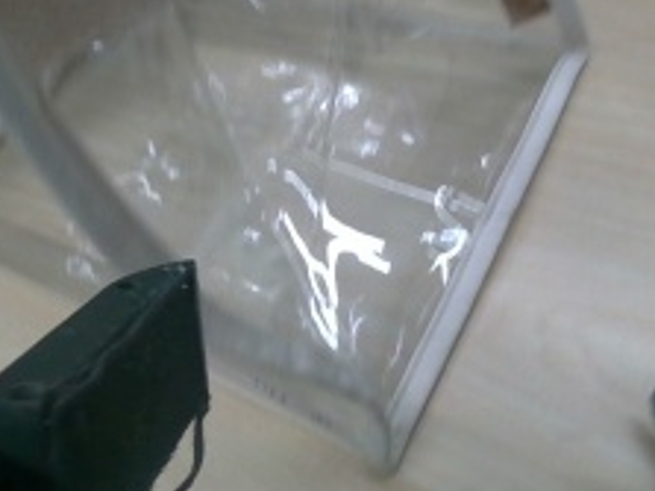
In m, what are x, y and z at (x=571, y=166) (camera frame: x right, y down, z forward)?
(0.097, -0.032, 0.245)

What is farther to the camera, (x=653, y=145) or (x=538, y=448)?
(x=653, y=145)

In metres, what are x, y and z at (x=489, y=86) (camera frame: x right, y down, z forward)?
(0.073, -0.071, 0.279)

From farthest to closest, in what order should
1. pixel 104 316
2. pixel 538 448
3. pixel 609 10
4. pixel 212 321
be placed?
pixel 609 10 > pixel 212 321 > pixel 538 448 > pixel 104 316

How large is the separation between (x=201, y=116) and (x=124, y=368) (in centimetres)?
24.7

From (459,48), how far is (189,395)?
0.820ft

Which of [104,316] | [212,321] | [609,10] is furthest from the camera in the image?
[609,10]

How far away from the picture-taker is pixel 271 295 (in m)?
0.24

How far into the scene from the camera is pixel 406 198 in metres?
0.25

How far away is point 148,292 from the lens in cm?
8.5

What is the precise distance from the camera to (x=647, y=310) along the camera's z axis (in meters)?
0.20

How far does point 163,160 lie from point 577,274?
0.18 meters

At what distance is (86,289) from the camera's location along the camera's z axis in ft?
0.86

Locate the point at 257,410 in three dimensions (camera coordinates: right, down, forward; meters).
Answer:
(-0.023, 0.055, 0.218)

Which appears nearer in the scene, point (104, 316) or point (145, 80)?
point (104, 316)

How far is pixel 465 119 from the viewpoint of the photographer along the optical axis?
271 mm

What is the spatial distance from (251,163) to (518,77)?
0.409ft

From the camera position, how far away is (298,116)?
0.965 feet

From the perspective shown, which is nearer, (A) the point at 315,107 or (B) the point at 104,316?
(B) the point at 104,316

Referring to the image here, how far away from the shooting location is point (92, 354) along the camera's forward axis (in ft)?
0.24

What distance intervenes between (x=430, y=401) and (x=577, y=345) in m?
0.05

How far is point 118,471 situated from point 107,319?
1.7 centimetres

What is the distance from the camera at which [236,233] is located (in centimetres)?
26.2
